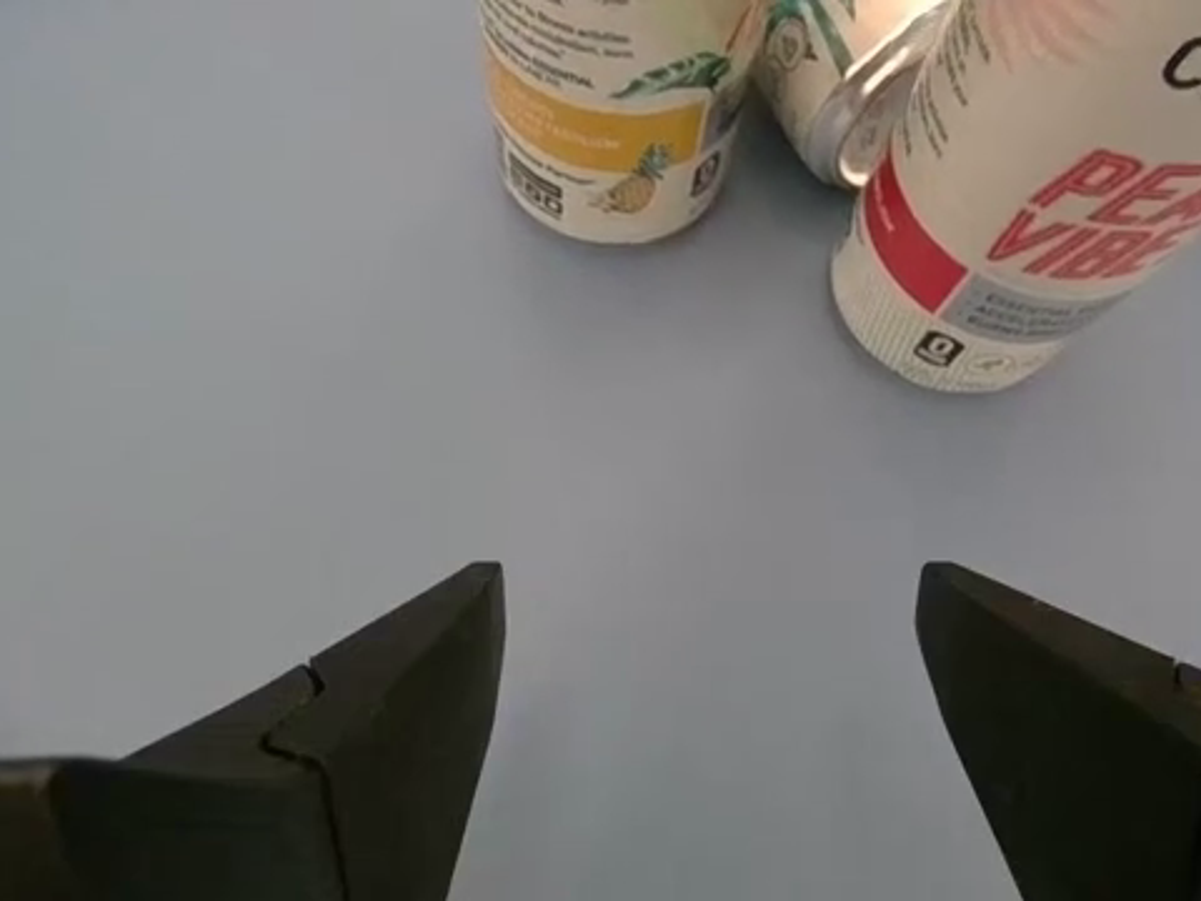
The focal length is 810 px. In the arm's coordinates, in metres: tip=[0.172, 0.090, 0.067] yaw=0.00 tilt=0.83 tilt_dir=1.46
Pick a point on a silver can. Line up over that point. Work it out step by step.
Silver can: at (844, 46)
Where the gripper would land: (653, 693)
Offset right in the image: about 0.033 m
Offset up in the image: about 0.119 m
Image right, in the arm's axes = (cos(yaw), sin(yaw)) = (cos(0.00), sin(0.00)) = (1.000, 0.000)
Image up, in the arm's axes = (-sin(yaw), cos(yaw)) = (0.000, 1.000)
Move = offset right * image right + offset up * image up = 0.033 * (1.000, 0.000) + 0.119 * (0.000, 1.000) = (0.033, 0.119) m
Target = tip + move = (0.172, 0.090) + (0.033, 0.119) = (0.205, 0.209) m
Distance to move = sqrt(0.033^2 + 0.119^2) = 0.123 m
Lined up before moving (within 0.02 m)? 0.123 >= 0.02, so no
